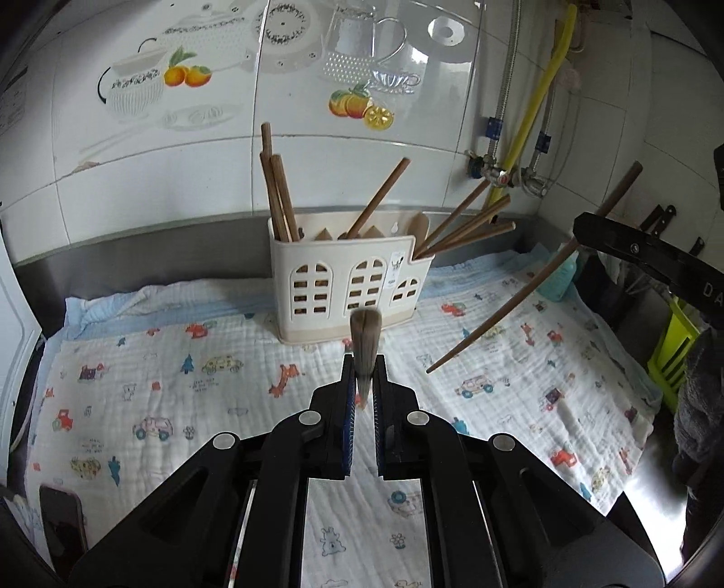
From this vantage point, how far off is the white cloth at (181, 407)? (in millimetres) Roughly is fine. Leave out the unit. 229
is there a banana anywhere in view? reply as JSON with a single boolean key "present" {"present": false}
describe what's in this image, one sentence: A black two-fingered gripper holds a brown stick in front of a white plastic holder with more sticks in it, while another black gripper arm on the right holds a similar stick.
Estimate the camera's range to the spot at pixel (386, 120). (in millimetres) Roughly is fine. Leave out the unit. 351
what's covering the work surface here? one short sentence A white cloth printed with little vehicles and animals covers it.
